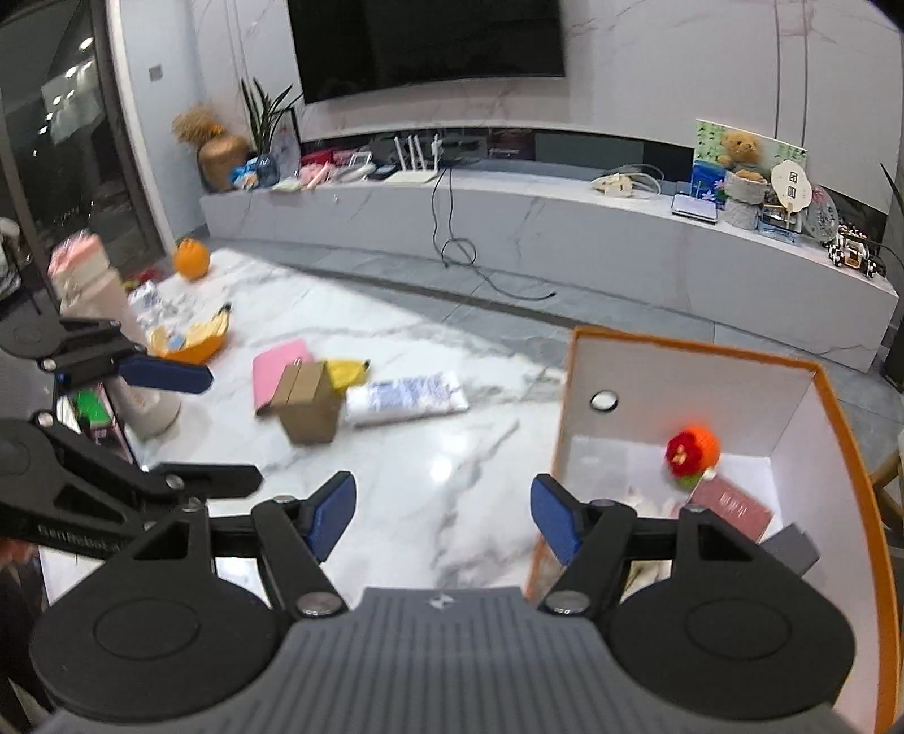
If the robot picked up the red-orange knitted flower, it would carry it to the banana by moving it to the left in the frame.
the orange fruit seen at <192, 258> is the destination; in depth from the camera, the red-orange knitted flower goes farther
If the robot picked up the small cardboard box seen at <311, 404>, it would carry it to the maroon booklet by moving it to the right in the frame.
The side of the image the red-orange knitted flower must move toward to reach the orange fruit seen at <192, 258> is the left.
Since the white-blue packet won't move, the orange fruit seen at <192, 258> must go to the right in the image to meet it.
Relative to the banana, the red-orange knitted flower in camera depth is closer.
